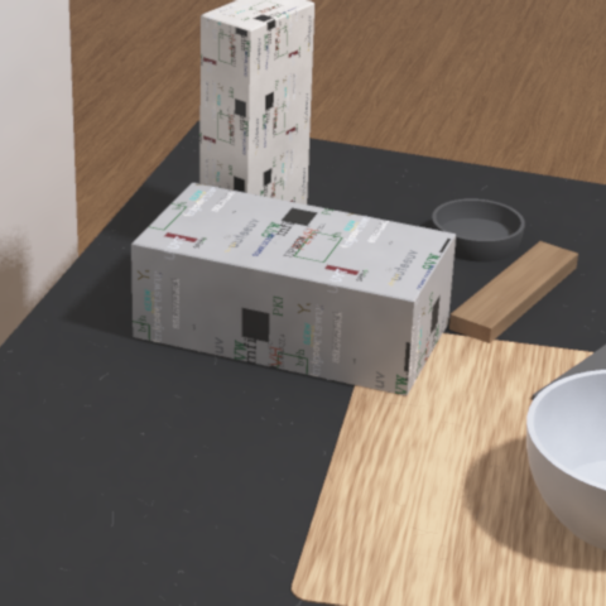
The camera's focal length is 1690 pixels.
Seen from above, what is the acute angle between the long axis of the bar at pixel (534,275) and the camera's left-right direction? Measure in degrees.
approximately 56 deg
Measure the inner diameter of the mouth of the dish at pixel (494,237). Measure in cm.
approximately 6.1 cm
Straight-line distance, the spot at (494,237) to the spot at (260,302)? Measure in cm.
approximately 24.4 cm
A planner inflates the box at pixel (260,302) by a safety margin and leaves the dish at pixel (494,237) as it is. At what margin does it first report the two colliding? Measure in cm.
approximately 9.1 cm
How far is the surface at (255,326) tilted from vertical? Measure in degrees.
approximately 0 deg
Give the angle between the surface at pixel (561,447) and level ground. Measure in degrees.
approximately 61 deg
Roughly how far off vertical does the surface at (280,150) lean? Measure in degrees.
approximately 0 deg
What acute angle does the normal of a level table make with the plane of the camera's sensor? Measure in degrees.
approximately 30 deg
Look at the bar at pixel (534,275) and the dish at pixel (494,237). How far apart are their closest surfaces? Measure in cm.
approximately 1.4 cm
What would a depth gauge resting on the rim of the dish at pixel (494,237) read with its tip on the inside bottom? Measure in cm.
approximately 1.4 cm
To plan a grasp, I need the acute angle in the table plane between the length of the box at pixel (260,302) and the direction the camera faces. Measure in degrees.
approximately 71 deg
